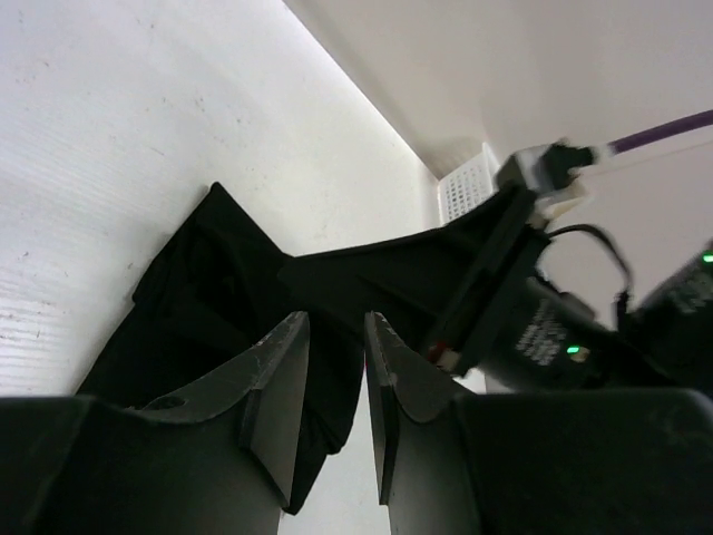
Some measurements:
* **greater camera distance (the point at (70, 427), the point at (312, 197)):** The point at (312, 197).
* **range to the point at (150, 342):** 0.258 metres.
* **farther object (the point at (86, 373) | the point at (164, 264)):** The point at (164, 264).
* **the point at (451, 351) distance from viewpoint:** 0.192 metres.
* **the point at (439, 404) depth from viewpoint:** 0.072 metres.
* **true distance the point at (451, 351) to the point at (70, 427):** 0.174 metres.
